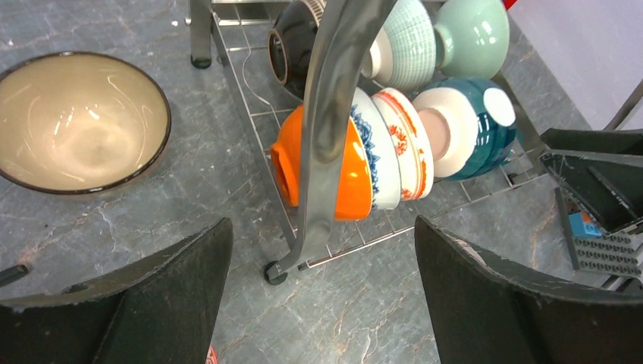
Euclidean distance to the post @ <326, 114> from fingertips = 4.9 cm
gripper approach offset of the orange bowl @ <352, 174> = 7.8 cm
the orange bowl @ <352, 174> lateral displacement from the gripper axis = right by 2.2 cm
